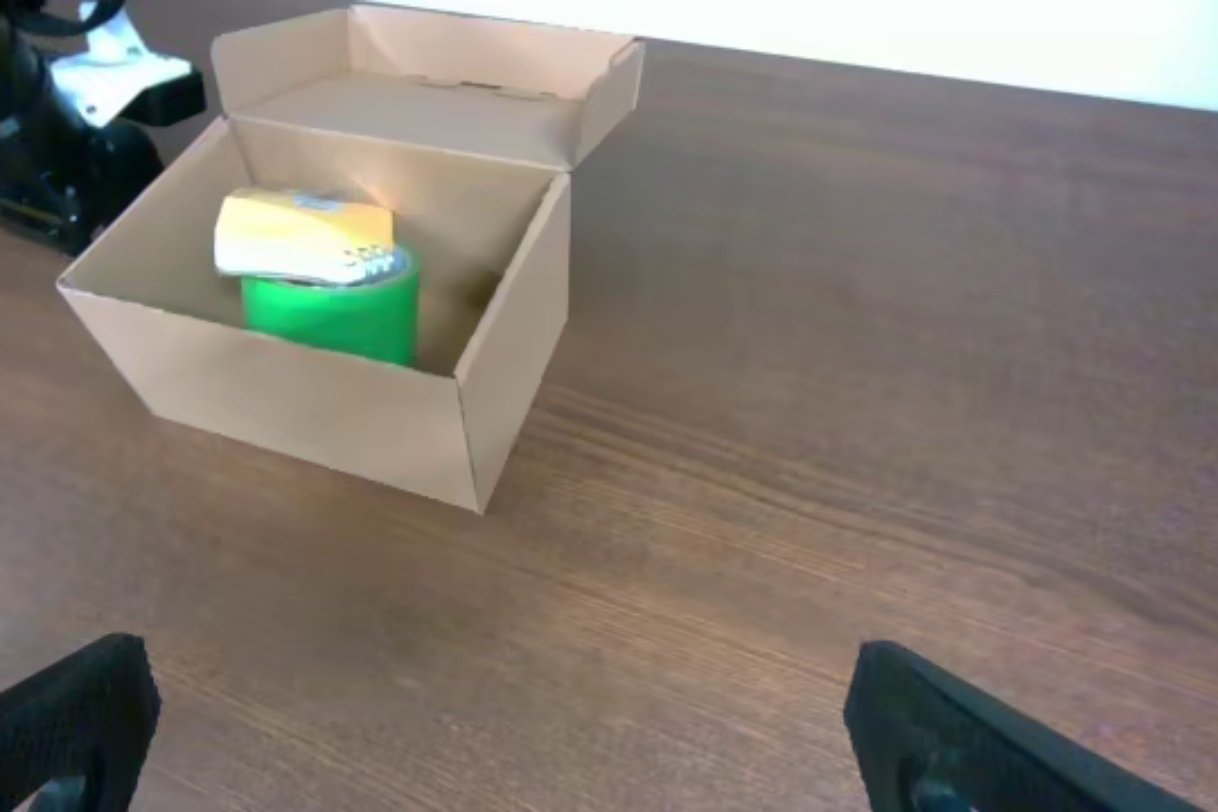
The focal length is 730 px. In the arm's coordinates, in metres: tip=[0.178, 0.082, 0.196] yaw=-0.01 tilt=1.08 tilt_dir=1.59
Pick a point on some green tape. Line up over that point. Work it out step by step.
Green tape: pixel (357, 319)
Where the gripper would land: below the picture
Offset right in the picture ≈ -0.079 m
Offset up in the picture ≈ 0.212 m
Picture right, in the arm's axes = (cos(yaw), sin(yaw)) = (cos(-0.01), sin(-0.01)) = (1.000, -0.010)
Picture up, in the arm's axes = (-sin(yaw), cos(yaw)) = (0.010, 1.000)
Move = offset right × picture right + offset up × picture up = -0.079 × (1.000, -0.010) + 0.212 × (0.010, 1.000) = (-0.077, 0.213) m
Goal = tip + move = (0.178, 0.082) + (-0.077, 0.213) = (0.101, 0.295) m
Distance to move = √((-0.077)² + 0.213²) = 0.226 m
Already lined up (within 0.02 m)? 0.226 ≥ 0.02, so no
